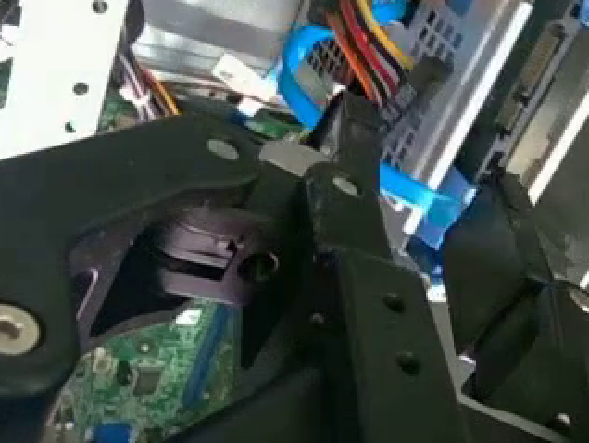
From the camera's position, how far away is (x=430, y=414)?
74 millimetres

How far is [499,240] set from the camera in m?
0.143

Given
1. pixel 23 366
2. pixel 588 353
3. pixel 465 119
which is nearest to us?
pixel 23 366

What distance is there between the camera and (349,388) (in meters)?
0.076

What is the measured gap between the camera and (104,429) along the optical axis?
0.463 meters

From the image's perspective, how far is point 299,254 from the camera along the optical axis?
11.3 cm

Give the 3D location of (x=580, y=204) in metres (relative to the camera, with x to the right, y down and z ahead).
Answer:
(0.119, -0.007, 0.297)

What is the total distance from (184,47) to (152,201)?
0.878 ft

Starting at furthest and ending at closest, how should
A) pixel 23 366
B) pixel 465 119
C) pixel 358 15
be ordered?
pixel 465 119, pixel 358 15, pixel 23 366

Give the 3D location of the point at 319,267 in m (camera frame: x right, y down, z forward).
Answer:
(0.003, 0.006, 0.099)

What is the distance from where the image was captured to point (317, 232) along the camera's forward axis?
10.5 cm

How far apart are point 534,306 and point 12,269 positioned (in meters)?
0.085

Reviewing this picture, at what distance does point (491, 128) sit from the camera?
0.237 meters

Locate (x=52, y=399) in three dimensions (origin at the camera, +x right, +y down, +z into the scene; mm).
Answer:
(-21, 16, 68)

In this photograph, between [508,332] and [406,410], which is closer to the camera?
[406,410]

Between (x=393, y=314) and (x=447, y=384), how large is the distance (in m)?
0.011

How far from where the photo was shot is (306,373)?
83 millimetres

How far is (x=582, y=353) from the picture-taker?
10.5 cm

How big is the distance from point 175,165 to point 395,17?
0.573 feet

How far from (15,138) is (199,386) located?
30.0 cm

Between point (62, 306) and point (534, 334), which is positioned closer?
point (62, 306)

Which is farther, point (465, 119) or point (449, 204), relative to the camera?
point (465, 119)

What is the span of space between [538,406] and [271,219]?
4.8 centimetres
